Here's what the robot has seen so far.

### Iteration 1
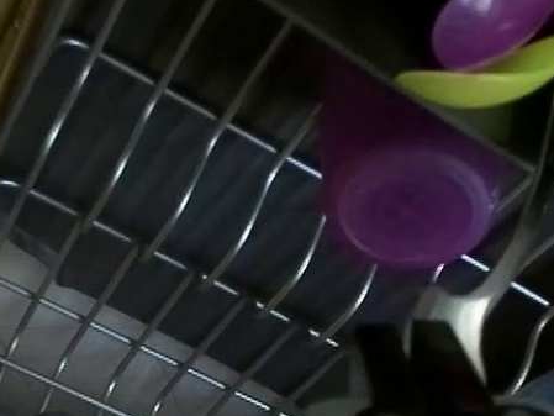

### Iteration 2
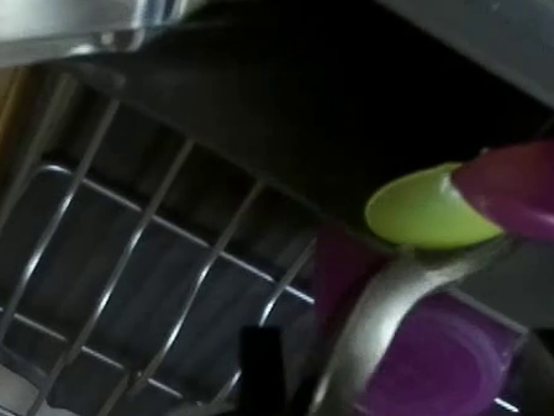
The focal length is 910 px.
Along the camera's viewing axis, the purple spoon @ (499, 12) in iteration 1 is 23 centimeters out.
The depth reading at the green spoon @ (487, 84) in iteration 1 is 24 centimeters.
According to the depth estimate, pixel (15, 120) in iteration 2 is 27 centimeters from the camera.
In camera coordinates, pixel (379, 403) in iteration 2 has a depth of 27 centimeters.
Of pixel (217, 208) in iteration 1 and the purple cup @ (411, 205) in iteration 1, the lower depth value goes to the purple cup @ (411, 205) in iteration 1.
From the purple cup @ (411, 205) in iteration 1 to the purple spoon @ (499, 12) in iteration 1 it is 8 centimeters.
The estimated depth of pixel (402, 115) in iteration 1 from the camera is 30 centimeters.
